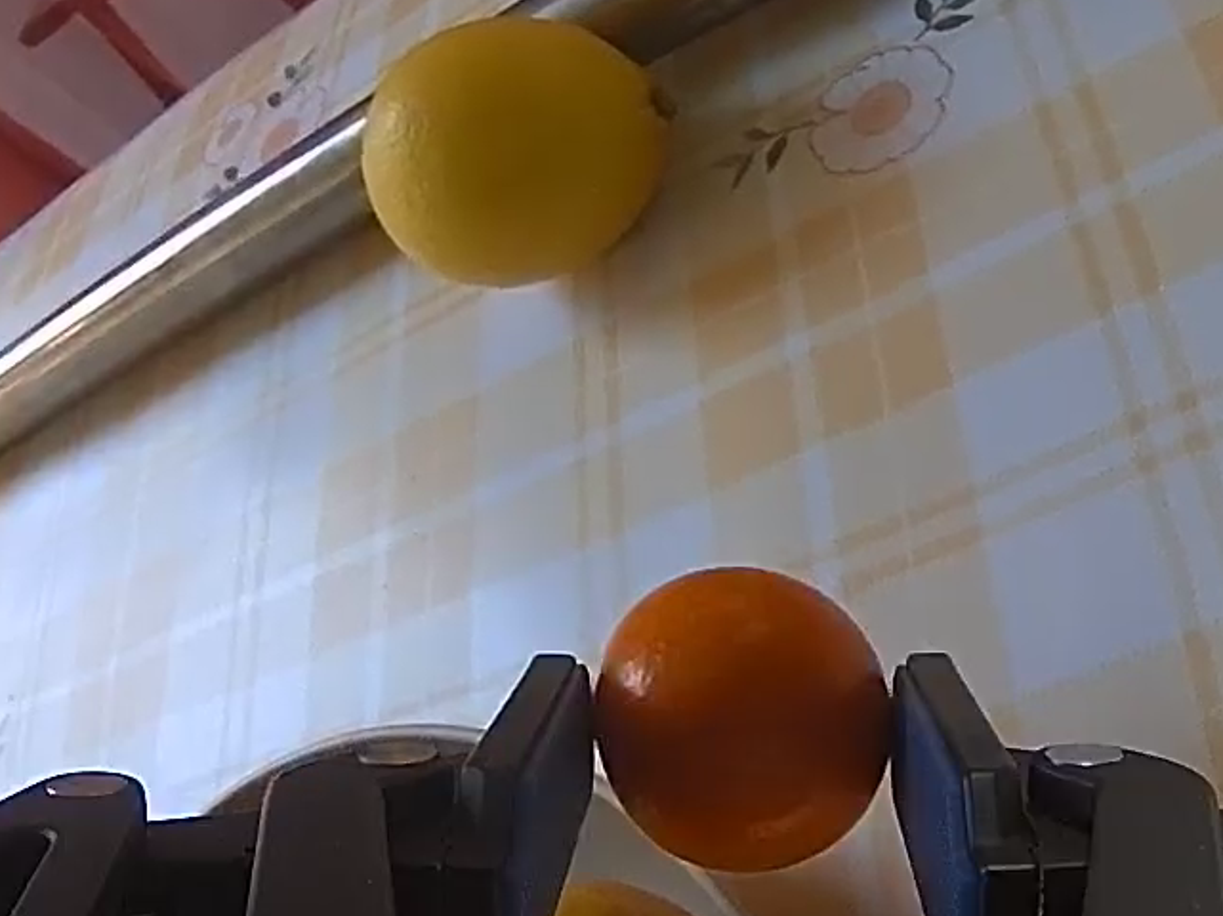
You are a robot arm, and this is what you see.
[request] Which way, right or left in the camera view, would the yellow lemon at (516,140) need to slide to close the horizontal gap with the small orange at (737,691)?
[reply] right
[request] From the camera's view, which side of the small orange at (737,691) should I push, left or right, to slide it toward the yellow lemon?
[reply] right
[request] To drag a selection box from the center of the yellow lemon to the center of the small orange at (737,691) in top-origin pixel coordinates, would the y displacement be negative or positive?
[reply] positive
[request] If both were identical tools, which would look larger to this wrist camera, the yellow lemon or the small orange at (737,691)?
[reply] the small orange
